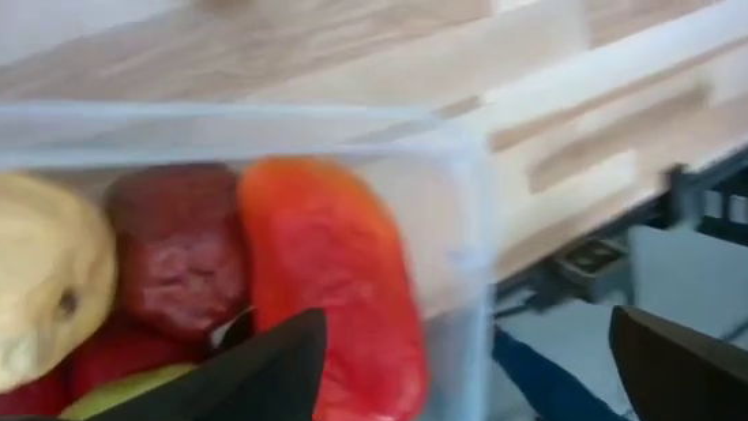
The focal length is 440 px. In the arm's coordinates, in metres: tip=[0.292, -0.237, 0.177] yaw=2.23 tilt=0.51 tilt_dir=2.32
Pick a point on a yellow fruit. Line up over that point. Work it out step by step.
Yellow fruit: pixel (36, 273)
Spot straight below the gripper: (372, 251)
Offset right in the picture: about -0.101 m
Offset up in the picture: about 0.007 m (measured parallel to the ground, though from here the point appears below the landing spot)
Picture right, in the arm's axes = (cos(yaw), sin(yaw)) = (cos(2.23), sin(2.23)) = (-0.612, 0.790)
Picture up, in the arm's axes = (-sin(yaw), cos(yaw)) = (-0.790, -0.612)
Move = offset right * picture right + offset up * picture up = -0.101 * (-0.612, 0.790) + 0.007 * (-0.790, -0.612) = (0.056, -0.084) m
New position = tip + move = (0.292, -0.237) + (0.056, -0.084) = (0.348, -0.321) m
Distance to move = sqrt(0.056^2 + (-0.084)^2) = 0.101 m
Lined up already (within 0.02 m)? 0.101 >= 0.02, so no
